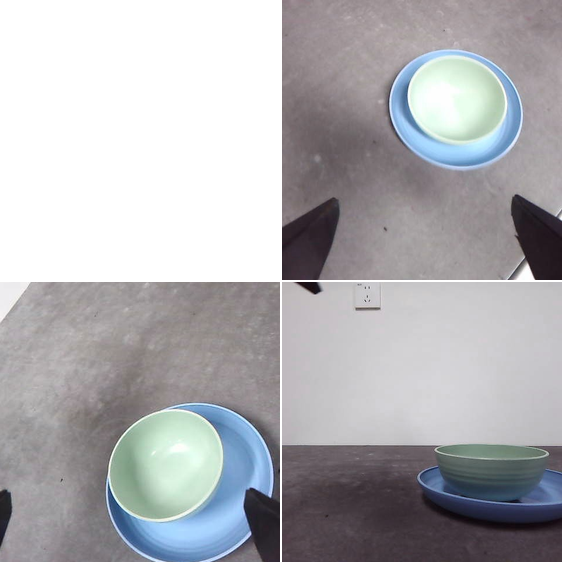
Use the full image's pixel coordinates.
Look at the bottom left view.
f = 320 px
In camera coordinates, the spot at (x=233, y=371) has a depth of 18.0 in.
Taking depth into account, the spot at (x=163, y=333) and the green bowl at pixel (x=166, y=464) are 10.2 in apart.
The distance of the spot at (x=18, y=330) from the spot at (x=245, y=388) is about 23.9 in.
